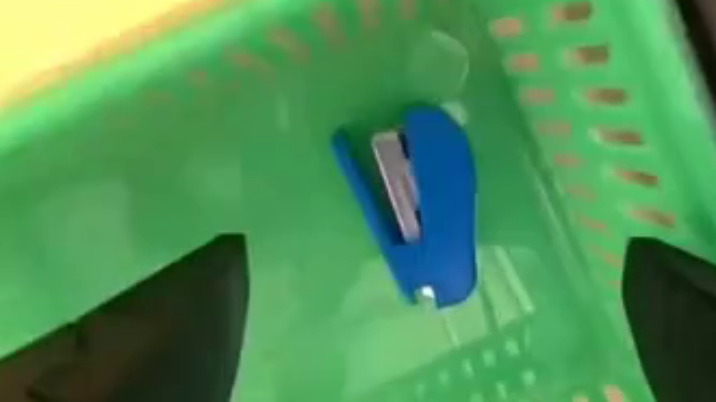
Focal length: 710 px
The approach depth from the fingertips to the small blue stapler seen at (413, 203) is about 3.1cm.
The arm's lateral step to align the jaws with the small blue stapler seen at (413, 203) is 0.3cm left.
